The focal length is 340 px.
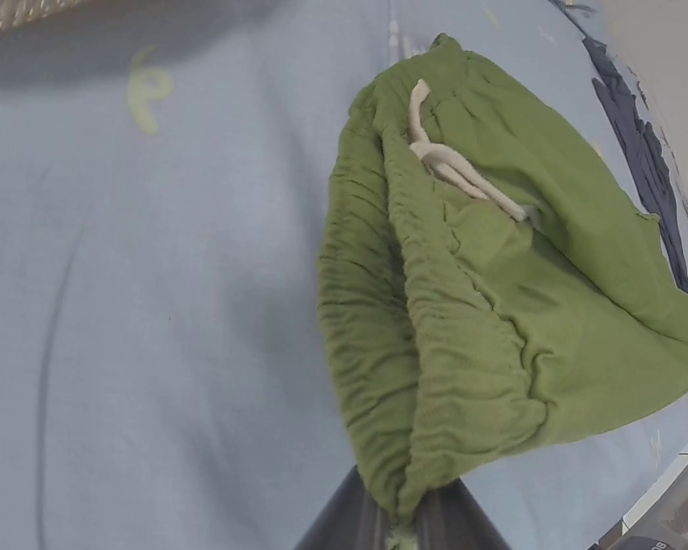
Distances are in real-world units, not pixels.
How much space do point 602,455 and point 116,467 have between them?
12.12 inches

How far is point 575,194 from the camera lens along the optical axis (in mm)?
192

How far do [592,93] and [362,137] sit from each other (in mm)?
586

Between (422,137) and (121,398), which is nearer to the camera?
(121,398)

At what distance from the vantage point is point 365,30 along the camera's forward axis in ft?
0.696

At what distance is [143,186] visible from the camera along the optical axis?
0.411 ft

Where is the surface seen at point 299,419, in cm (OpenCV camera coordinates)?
(-1.8, 5.5, 12.4)

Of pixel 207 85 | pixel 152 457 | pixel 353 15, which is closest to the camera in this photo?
pixel 152 457

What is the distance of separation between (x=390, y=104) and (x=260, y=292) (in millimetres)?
110

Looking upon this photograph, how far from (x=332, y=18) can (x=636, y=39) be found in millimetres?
1399

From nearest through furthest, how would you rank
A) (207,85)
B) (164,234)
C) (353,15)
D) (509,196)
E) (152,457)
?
(152,457) < (164,234) < (207,85) < (509,196) < (353,15)

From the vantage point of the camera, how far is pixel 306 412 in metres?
0.126

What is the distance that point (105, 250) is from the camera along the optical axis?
0.113 metres

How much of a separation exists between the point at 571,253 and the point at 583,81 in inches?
19.51

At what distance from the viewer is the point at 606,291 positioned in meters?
0.207

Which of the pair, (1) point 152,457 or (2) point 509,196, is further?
(2) point 509,196

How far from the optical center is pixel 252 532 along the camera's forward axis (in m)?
0.103

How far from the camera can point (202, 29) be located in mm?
157

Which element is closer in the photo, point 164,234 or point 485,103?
point 164,234

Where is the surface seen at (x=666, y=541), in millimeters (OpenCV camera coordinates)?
(286, 248, 164)

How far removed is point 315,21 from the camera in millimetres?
194

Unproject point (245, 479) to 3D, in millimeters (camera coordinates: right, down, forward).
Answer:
(-38, 73, 109)

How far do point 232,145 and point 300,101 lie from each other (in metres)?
0.048
